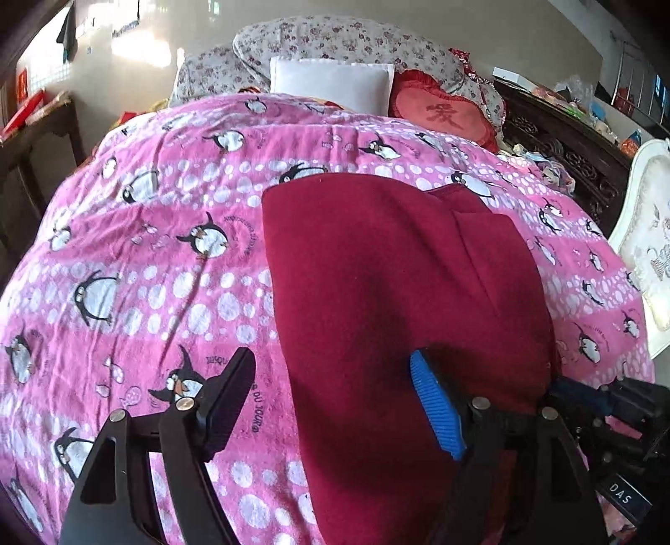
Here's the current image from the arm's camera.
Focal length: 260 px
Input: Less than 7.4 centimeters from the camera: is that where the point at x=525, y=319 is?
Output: no
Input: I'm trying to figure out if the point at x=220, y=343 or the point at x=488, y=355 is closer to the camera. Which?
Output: the point at x=488, y=355
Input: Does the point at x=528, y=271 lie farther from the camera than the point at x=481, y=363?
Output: yes
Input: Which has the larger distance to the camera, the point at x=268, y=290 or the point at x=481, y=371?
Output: the point at x=268, y=290
